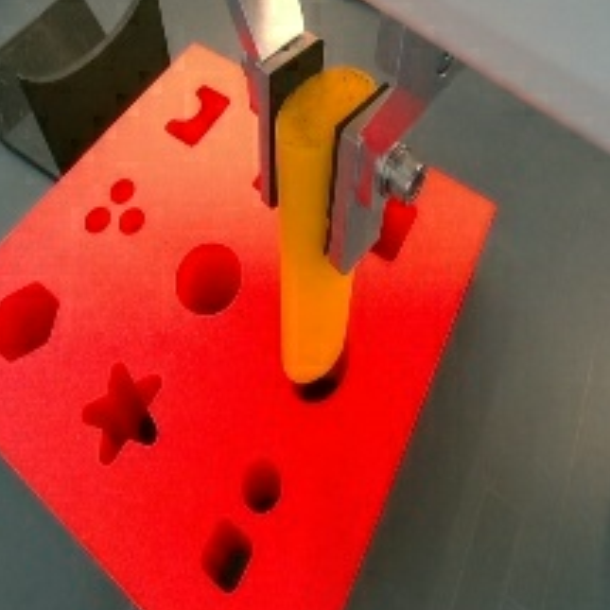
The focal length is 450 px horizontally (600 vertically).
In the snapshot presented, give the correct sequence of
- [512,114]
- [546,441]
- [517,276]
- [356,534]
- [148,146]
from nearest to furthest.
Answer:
[356,534] → [546,441] → [148,146] → [517,276] → [512,114]

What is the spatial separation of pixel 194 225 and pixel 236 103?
0.08 m

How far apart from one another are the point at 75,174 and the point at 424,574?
25.7 cm

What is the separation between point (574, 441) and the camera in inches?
9.90

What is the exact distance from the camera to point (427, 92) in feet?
0.33

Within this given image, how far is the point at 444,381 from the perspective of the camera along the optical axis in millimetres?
265

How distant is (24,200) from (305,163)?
0.28 meters

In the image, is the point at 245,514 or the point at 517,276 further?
the point at 517,276

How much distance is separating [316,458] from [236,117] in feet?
0.57

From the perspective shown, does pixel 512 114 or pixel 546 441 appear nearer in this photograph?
pixel 546 441

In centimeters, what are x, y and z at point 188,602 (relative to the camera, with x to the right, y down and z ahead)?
(-4.5, 8.6, 16.9)

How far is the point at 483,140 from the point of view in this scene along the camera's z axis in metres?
0.35

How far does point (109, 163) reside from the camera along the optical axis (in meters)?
0.27

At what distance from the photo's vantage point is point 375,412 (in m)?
0.20

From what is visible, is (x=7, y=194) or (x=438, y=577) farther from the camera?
(x=7, y=194)

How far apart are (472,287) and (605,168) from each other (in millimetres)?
145

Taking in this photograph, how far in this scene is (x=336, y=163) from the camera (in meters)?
0.12

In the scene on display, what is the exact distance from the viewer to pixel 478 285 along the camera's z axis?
11.59 inches

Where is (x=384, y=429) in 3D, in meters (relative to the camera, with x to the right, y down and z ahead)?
(0.035, 0.042, 0.200)

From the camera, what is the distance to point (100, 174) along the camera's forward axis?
26.2 centimetres

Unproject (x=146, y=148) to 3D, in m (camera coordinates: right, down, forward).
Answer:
(-0.099, -0.073, 0.271)

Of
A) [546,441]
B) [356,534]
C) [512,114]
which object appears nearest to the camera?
[356,534]

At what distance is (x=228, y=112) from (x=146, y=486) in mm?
183
